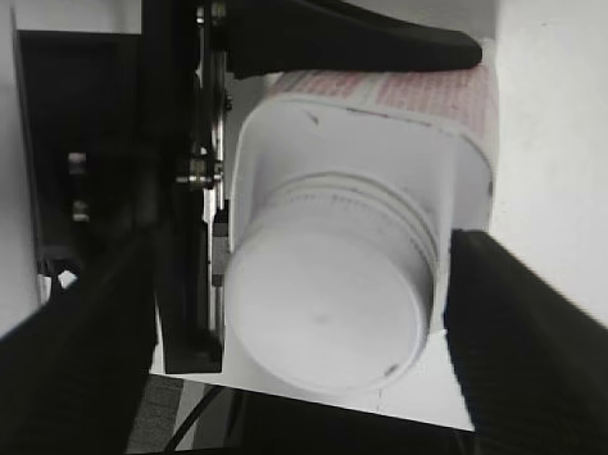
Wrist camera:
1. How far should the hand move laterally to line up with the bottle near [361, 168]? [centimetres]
right by 1.2 cm
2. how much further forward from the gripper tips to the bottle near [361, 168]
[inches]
0.6 in
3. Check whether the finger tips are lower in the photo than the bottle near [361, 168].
yes
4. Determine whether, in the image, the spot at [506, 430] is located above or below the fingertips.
below
